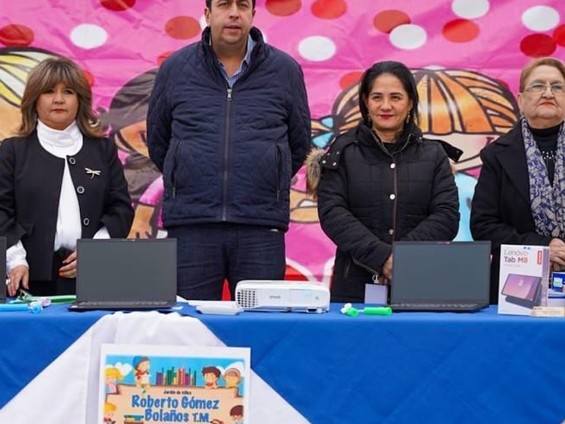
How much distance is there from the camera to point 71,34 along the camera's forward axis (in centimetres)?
660

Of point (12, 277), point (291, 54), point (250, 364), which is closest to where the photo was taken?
point (250, 364)

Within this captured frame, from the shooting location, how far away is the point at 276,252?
4793mm

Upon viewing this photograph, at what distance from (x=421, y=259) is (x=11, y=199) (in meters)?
1.63

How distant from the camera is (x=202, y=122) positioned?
479 centimetres

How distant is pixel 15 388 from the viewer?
12.7 feet

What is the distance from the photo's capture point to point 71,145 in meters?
4.88

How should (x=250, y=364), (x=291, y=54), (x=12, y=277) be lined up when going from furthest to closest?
1. (x=291, y=54)
2. (x=12, y=277)
3. (x=250, y=364)

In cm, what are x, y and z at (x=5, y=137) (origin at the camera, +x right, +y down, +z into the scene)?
(-143, -39, 662)

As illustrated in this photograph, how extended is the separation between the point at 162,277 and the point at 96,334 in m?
0.30

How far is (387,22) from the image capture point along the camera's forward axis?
21.7 ft

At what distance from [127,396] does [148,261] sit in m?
0.44

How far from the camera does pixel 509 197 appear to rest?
493 cm

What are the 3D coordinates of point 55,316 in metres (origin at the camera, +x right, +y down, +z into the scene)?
(-0.69, 0.32, 3.88)

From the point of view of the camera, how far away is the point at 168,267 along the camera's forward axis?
4.07 meters

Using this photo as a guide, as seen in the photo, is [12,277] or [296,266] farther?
[296,266]

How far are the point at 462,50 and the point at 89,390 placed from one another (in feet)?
11.0

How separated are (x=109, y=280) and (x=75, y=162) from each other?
3.12ft

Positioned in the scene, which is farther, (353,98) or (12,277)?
(353,98)

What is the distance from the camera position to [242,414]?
3.89 m

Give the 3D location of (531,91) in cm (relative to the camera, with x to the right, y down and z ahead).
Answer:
(93, -45, 490)

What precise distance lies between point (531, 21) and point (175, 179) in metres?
2.53
